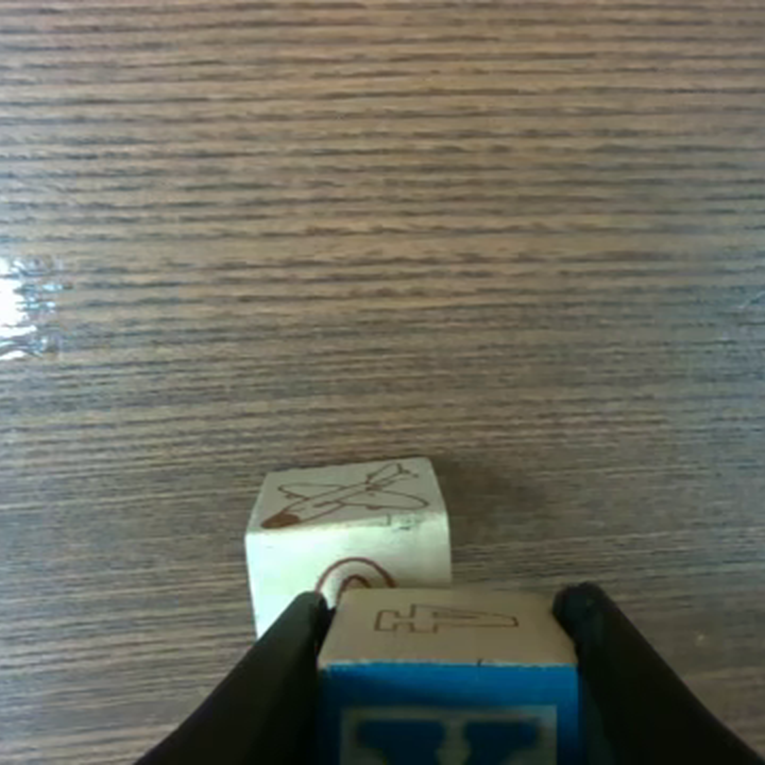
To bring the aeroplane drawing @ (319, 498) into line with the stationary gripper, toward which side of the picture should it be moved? right
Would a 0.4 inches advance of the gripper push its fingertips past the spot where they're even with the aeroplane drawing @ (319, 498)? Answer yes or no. no
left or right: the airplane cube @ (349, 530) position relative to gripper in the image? left
